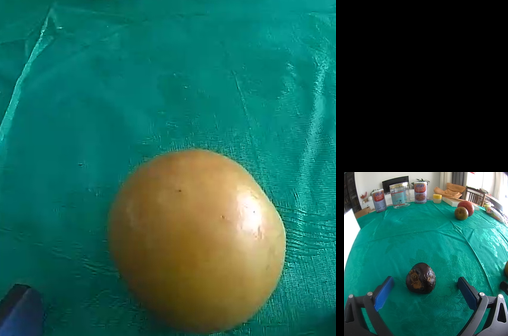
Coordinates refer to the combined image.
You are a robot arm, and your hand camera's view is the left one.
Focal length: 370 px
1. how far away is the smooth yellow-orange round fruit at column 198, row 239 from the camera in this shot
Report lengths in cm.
approximately 7.7 cm
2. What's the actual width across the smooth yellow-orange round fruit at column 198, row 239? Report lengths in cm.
approximately 4.0 cm
